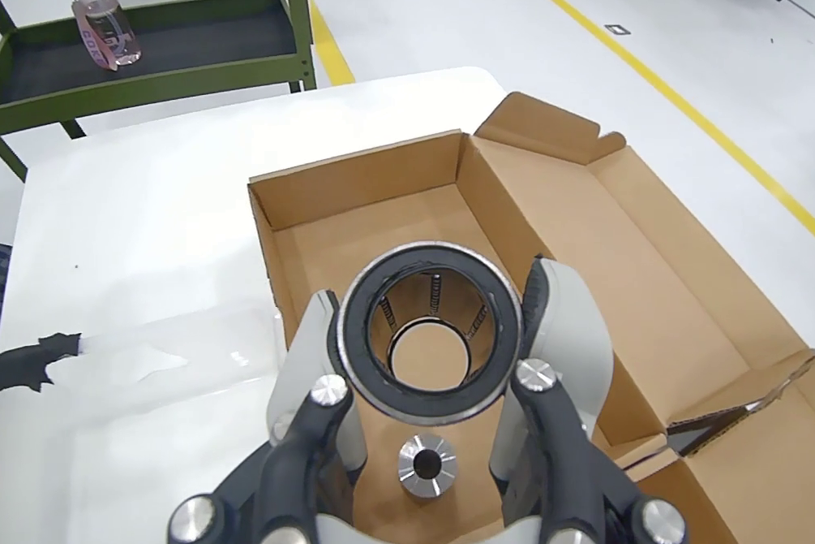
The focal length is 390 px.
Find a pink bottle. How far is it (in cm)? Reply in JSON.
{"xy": [96, 12], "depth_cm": 75.9}
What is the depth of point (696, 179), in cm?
142.6
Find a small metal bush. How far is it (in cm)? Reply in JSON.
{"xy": [428, 464], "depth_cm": 24.2}
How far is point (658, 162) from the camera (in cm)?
145.1
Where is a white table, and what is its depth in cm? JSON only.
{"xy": [143, 188], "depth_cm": 40.9}
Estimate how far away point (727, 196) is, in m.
1.39
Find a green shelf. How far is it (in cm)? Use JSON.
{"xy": [152, 45], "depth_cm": 87.6}
